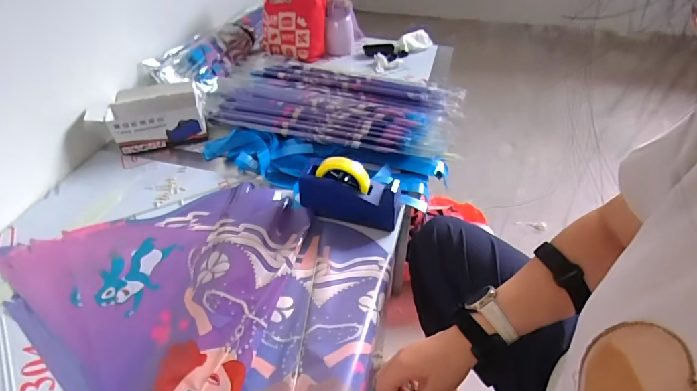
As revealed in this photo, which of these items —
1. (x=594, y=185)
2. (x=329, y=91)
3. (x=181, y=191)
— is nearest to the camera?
(x=181, y=191)

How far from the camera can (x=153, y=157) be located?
3.280ft

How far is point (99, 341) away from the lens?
2.129ft

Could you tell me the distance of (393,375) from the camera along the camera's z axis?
1.529ft

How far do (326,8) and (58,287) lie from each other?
1145mm

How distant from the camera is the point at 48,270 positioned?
2.491ft

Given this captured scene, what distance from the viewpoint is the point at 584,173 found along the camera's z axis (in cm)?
146.1

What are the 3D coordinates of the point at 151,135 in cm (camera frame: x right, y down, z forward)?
(-49.4, -15.1, 98.9)

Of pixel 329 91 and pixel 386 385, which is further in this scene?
pixel 329 91

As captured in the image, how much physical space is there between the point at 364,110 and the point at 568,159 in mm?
960

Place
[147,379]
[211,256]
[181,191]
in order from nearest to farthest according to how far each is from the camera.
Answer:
1. [147,379]
2. [211,256]
3. [181,191]

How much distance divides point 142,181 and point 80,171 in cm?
17.8

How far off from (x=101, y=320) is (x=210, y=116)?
58.0 cm

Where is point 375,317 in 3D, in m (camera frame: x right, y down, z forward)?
(0.044, 0.198, 0.641)

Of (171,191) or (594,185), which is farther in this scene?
(594,185)

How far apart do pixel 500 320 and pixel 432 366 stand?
0.308 ft

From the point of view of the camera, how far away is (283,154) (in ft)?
3.15

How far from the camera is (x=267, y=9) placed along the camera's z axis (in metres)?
1.31

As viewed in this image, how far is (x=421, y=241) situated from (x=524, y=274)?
9.99 inches

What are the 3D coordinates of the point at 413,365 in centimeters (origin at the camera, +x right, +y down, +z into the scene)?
(7.7, 20.0, 46.3)

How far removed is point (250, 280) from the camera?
69.0 centimetres

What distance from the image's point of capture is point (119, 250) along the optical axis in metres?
0.78
